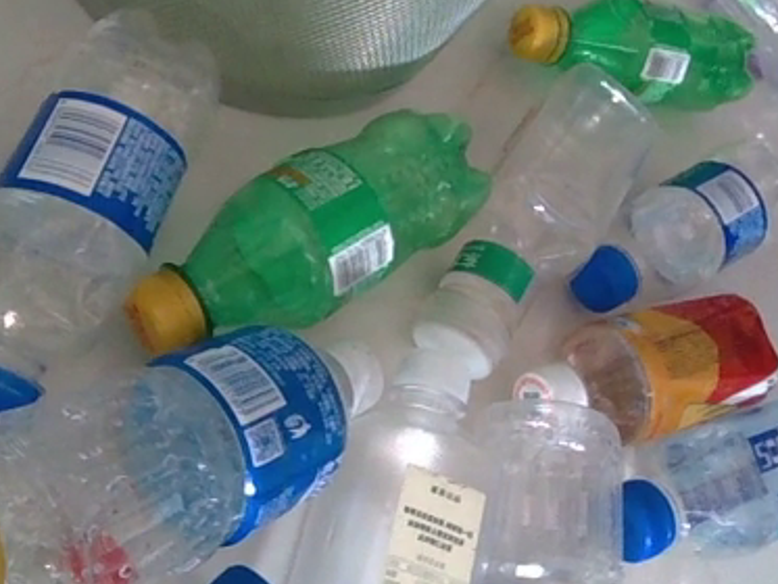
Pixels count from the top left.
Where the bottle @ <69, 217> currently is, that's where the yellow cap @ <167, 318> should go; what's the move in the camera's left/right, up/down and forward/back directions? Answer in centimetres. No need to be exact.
3 cm to the left, then 3 cm up, then 2 cm back
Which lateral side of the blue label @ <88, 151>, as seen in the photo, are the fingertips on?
right
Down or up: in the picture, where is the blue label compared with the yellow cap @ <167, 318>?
up
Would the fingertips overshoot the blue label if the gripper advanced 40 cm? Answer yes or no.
yes
